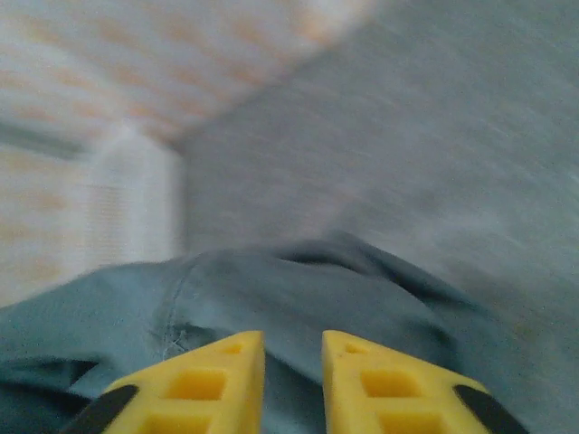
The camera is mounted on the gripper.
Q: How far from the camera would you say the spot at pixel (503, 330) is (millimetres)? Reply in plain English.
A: 339mm or so.
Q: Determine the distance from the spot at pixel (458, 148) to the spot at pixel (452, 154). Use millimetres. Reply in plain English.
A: That's roughly 8mm.
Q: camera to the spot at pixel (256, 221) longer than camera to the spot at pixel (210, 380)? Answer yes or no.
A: Yes.
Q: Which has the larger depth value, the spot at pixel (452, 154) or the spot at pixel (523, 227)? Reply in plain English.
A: The spot at pixel (452, 154) sits farther back.
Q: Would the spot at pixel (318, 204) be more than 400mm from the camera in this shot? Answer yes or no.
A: Yes.
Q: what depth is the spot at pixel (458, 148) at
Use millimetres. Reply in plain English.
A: It's about 392mm away.
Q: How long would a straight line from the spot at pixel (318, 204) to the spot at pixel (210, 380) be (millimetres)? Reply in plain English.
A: Roughly 426mm.
